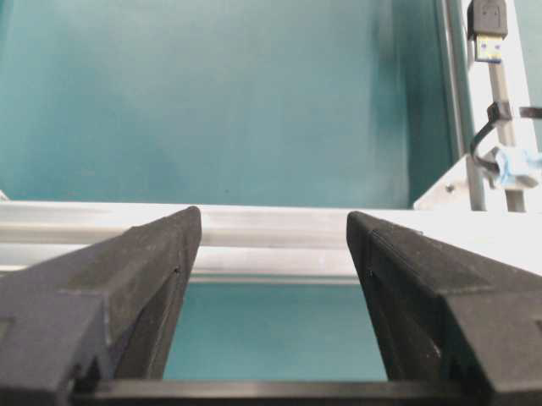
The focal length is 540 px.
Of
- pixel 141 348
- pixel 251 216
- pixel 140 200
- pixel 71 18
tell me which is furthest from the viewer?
pixel 71 18

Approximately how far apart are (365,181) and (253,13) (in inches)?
4.45

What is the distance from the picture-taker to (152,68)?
0.284 metres

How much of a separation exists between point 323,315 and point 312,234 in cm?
4.2

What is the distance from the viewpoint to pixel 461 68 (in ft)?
0.892

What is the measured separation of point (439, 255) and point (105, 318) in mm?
68

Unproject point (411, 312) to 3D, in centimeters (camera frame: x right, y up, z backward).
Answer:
(3.1, -2.3, -11.2)

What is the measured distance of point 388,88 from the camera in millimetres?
288

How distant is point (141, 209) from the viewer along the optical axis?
0.231 meters

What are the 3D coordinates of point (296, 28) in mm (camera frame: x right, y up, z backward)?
(19, 95, -297)

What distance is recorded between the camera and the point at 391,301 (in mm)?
135

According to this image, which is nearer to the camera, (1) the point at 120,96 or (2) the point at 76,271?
(2) the point at 76,271

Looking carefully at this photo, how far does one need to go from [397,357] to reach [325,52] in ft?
0.671

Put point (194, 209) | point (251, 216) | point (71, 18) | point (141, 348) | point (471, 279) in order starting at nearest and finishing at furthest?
point (471, 279) < point (141, 348) < point (194, 209) < point (251, 216) < point (71, 18)

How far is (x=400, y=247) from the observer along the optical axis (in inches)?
4.75

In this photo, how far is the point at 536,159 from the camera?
23.9cm

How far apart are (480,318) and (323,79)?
8.50 inches

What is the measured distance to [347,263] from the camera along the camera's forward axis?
0.230 meters

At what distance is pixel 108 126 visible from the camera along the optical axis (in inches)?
10.71

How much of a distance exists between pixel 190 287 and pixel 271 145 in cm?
8.2

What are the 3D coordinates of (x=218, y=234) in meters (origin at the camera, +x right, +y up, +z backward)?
(-0.018, -0.015, -0.233)

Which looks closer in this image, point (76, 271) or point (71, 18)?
point (76, 271)

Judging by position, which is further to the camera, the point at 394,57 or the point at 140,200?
the point at 394,57
